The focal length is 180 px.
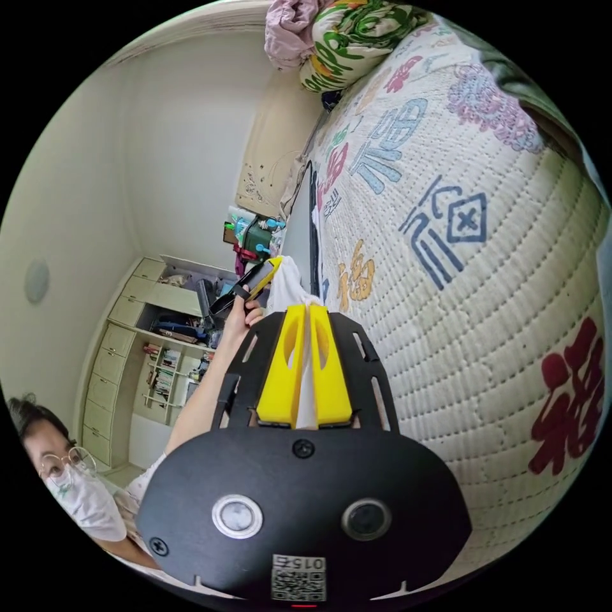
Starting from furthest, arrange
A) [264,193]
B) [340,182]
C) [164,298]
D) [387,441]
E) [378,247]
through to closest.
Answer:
1. [164,298]
2. [264,193]
3. [340,182]
4. [378,247]
5. [387,441]

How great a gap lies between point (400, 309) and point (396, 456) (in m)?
0.156

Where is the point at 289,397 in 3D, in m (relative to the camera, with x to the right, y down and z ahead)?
(-0.005, 0.033, 0.065)

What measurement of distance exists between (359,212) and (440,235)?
190 millimetres

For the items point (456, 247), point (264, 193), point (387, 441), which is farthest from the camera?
point (264, 193)

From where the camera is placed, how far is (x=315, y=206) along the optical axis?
573mm

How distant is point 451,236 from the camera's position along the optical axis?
118 mm

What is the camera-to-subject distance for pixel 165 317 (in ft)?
9.787

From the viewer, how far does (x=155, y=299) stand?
9.659 ft

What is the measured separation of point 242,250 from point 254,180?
3.474ft

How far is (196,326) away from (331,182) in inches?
143.53

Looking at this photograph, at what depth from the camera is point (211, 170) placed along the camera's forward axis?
1.929 m

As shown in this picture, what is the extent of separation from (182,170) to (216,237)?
1336 mm

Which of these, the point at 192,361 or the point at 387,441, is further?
the point at 192,361

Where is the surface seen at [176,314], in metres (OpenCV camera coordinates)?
(-2.545, 0.065, 3.120)

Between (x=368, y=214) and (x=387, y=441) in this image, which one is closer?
(x=387, y=441)

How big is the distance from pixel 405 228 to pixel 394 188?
82 millimetres

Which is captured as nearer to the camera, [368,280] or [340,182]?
[368,280]

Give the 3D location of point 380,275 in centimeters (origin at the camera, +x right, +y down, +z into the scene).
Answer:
(9.7, -4.4, 20.9)

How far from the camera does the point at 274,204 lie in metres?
2.358

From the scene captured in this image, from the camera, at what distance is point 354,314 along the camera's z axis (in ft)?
0.816

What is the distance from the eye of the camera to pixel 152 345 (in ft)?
9.843

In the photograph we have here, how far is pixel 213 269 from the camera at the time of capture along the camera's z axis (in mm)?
3511
